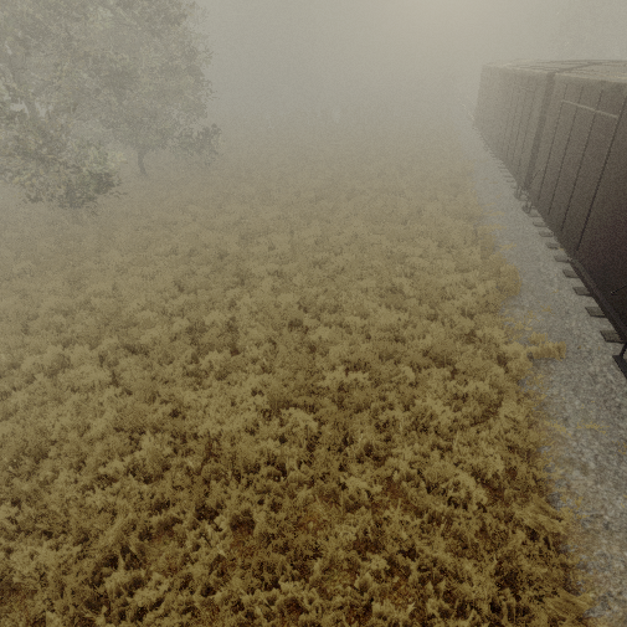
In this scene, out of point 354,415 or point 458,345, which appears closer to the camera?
point 354,415

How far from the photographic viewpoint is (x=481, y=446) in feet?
22.1

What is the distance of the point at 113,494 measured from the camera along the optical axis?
6.72 m

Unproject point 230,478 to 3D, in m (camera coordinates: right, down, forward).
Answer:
(-1.40, 2.80, 6.75)

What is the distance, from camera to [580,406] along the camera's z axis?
23.5ft

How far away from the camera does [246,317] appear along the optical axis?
1070 cm

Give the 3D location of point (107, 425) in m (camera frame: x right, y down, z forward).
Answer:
(-3.90, 2.12, 7.64)

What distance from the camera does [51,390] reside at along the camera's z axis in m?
8.36

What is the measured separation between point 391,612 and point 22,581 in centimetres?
481

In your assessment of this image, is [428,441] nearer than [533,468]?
No

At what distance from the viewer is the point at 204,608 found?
5148mm

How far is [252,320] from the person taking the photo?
34.6 feet

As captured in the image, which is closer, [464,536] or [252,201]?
[464,536]

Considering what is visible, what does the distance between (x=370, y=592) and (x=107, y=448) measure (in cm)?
510

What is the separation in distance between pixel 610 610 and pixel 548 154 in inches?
459

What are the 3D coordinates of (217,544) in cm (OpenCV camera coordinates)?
(-135, 327, 564)

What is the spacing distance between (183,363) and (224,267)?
443 cm

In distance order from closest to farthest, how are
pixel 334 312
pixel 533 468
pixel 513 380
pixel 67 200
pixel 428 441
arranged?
pixel 533 468 < pixel 428 441 < pixel 513 380 < pixel 334 312 < pixel 67 200

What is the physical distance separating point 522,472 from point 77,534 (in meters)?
6.87

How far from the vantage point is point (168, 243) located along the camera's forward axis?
1550 cm

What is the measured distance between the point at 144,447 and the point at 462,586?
526 centimetres

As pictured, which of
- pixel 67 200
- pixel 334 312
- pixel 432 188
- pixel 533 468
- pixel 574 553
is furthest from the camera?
pixel 432 188
